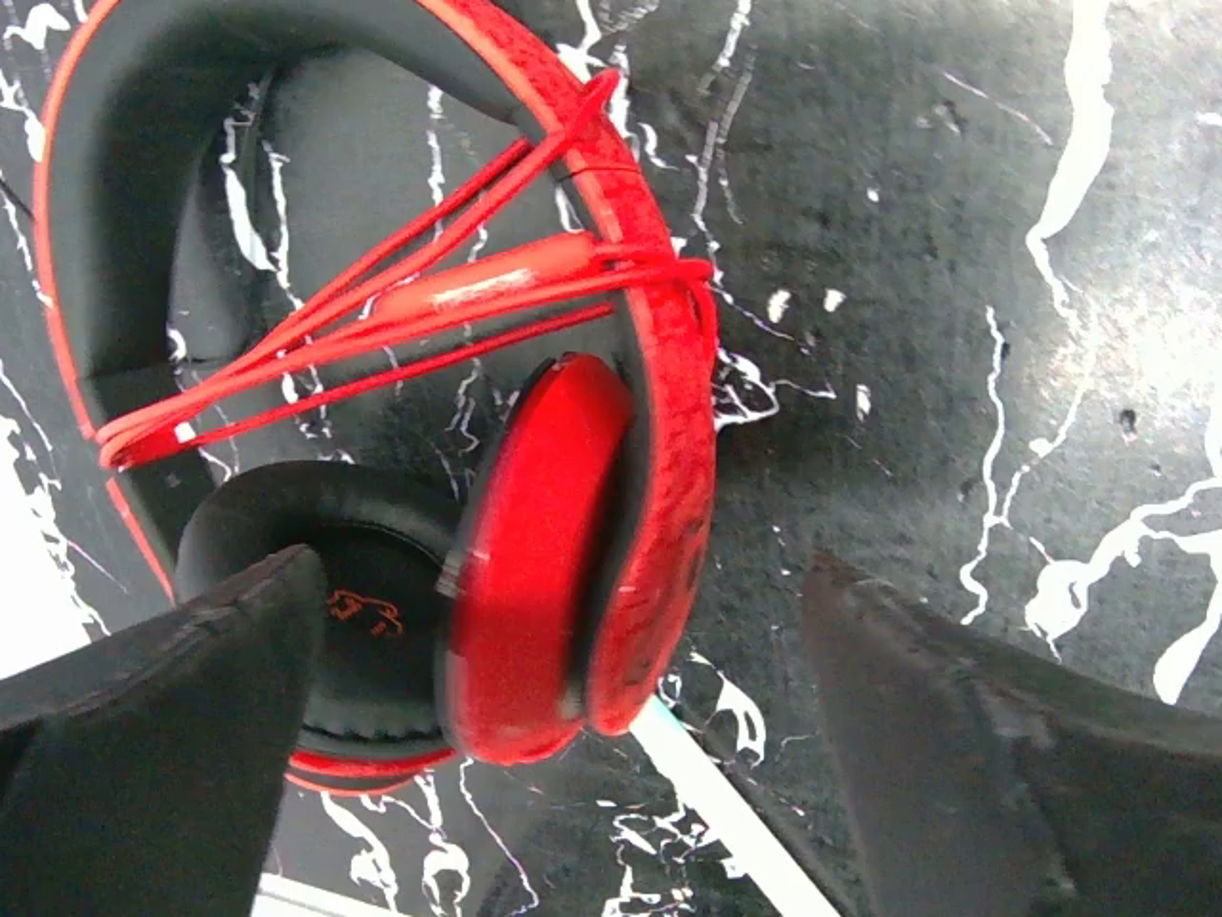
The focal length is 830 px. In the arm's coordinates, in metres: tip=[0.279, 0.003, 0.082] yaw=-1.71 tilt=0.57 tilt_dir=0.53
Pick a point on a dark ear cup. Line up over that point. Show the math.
Dark ear cup: pixel (377, 524)
Going straight down, the gripper lands at: (560, 564)
Offset right in the image ~ -0.057 m
Offset up in the image ~ -0.016 m (measured parallel to the ground, though from here the point appears above the landing spot)
Image right, in the arm's axes = (cos(yaw), sin(yaw)) = (cos(-1.71), sin(-1.71)) = (-0.139, -0.990)
Image up, in the arm's axes = (-sin(yaw), cos(yaw)) = (0.990, -0.139)
Move = offset right * image right + offset up * image up = -0.057 * (-0.139, -0.990) + (-0.016) * (0.990, -0.139) = (-0.008, 0.059) m
Goal = tip + move = (0.279, 0.003) + (-0.008, 0.059) = (0.271, 0.062) m
Length of the move = sqrt((-0.008)**2 + 0.059**2) = 0.060 m
Lined up already (within 0.02 m)? 0.060 >= 0.02, so no
